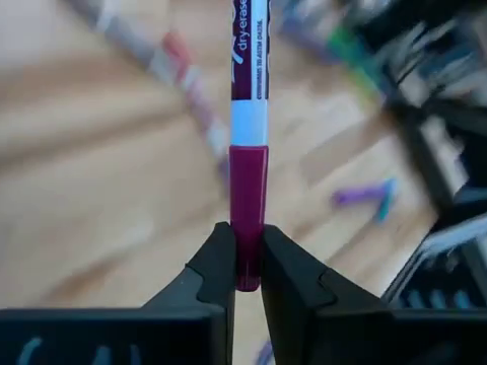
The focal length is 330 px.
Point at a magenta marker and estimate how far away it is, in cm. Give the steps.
Location: (246, 101)
Edge pixels: (230, 145), (267, 146)
Size in pixels = sqrt((267 - 230)**2 + (146 - 145)**2) = 37 px
True size ~ 1.0 cm
Depth = focal length * true size / size in pixels = 330 * 1.0 / 37 = 8.9 cm
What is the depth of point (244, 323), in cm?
32.1
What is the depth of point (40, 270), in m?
0.235
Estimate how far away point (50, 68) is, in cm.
27.1
